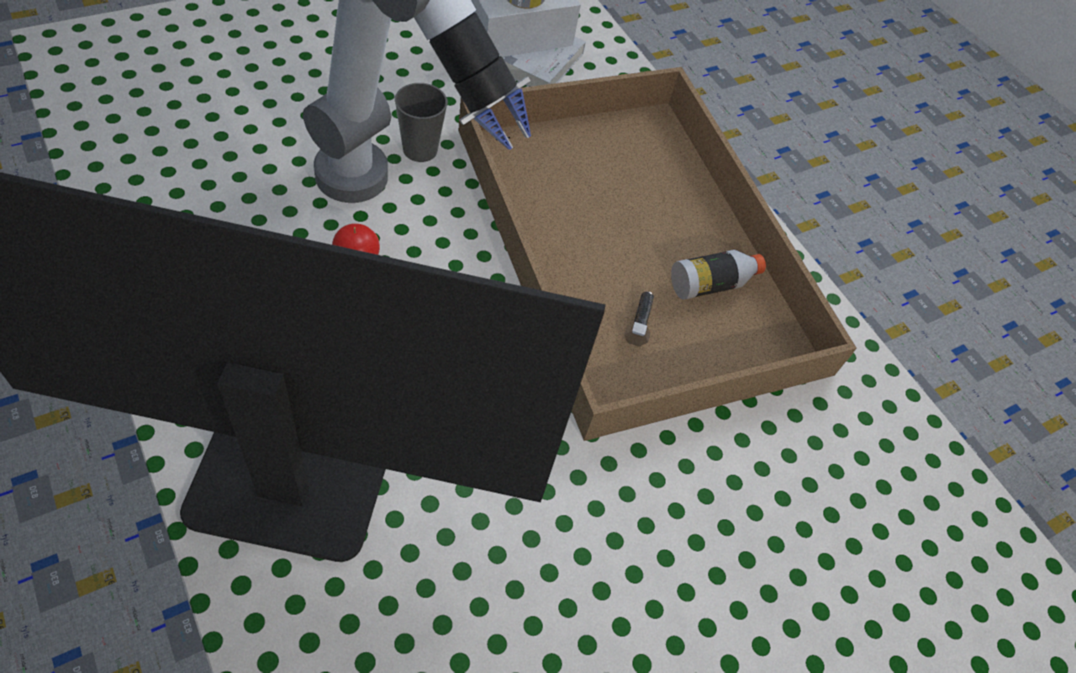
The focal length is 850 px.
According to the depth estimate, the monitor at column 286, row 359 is 0.80m from the camera.
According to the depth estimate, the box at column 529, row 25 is 1.48m from the camera.
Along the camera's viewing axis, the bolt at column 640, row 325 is 1.22m out.
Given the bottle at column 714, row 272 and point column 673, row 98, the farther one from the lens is point column 673, row 98.
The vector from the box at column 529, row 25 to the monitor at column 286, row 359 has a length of 0.90m.
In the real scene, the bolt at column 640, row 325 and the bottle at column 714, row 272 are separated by 0.15m, point to point.
